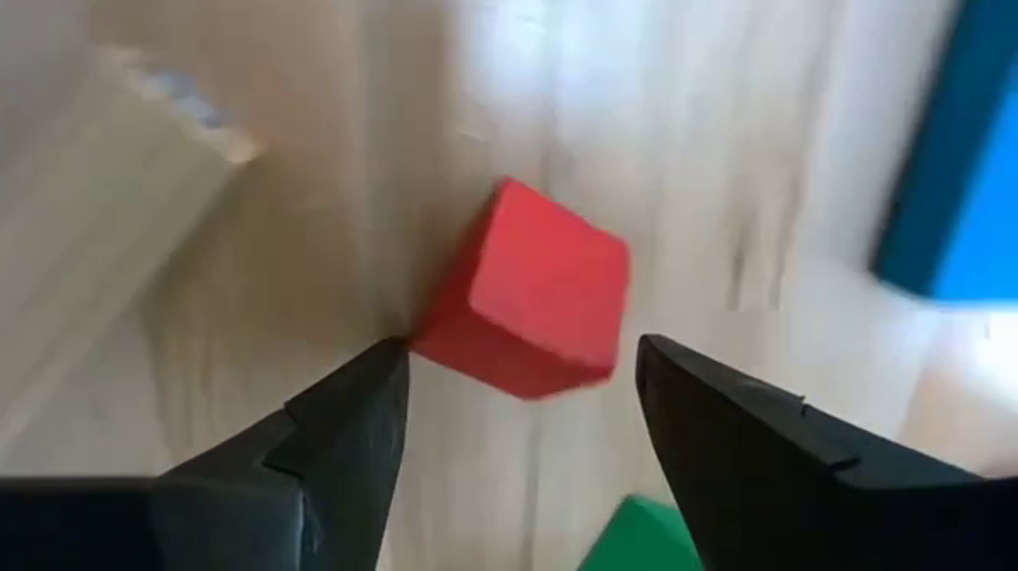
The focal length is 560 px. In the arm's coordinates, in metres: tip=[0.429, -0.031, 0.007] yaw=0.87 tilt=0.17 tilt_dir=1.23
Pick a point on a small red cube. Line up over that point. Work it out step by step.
Small red cube: at (526, 315)
Where the gripper would land: (531, 359)
Error right in the image ≈ -0.004 m
Error up in the image ≈ 0.015 m
Image right, in the arm's axes = (cos(yaw), sin(yaw)) = (cos(0.87), sin(0.87)) = (0.645, 0.764)
Image up, in the arm's axes = (-sin(yaw), cos(yaw)) = (-0.764, 0.645)
Move = error right × image right + error up × image up = -0.004 × (0.645, 0.764) + 0.015 × (-0.764, 0.645) = (-0.014, 0.007) m
Goal = tip + move = (0.429, -0.031) + (-0.014, 0.007) = (0.415, -0.024) m
Length of the move = √((-0.014)² + 0.007²) = 0.016 m
Lined up to begin with (within 0.02 m)? 0.016 < 0.02, so yes
